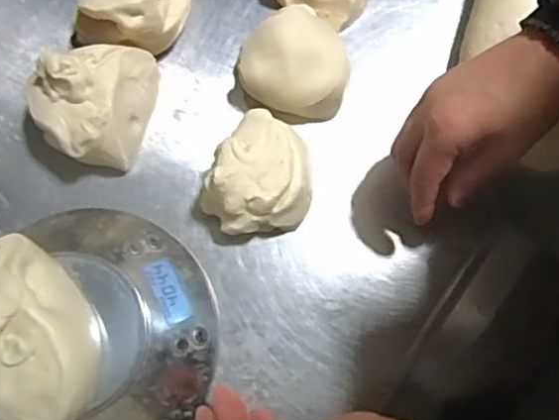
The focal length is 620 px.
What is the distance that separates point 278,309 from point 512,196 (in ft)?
0.670

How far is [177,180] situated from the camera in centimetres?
50.4

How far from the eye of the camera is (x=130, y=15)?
469 mm

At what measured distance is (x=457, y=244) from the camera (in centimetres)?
48.9

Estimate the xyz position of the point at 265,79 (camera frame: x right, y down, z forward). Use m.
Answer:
(-0.011, -0.103, 0.485)

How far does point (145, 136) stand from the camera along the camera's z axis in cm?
51.1

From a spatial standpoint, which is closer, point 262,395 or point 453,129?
point 453,129

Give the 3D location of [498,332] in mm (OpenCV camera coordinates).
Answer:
(169, 94, 484)

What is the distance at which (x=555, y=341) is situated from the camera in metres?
0.478

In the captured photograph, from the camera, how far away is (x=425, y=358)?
1.576 feet

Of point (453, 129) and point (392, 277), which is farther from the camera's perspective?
point (392, 277)

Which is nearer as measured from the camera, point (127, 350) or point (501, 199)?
point (127, 350)

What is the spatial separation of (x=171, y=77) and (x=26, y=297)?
0.730 ft

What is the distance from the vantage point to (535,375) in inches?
18.71

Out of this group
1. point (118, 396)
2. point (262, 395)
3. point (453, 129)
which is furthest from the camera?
point (262, 395)

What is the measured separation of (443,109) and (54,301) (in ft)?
0.886

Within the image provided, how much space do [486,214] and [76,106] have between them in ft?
1.067

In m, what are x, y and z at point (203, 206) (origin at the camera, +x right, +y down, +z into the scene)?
(-0.059, -0.003, 0.480)

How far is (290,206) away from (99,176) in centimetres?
16.1

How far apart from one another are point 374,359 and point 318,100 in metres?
0.208

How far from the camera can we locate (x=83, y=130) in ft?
1.489

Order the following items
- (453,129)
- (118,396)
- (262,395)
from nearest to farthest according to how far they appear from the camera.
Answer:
(453,129), (118,396), (262,395)

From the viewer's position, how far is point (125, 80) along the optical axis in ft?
1.565
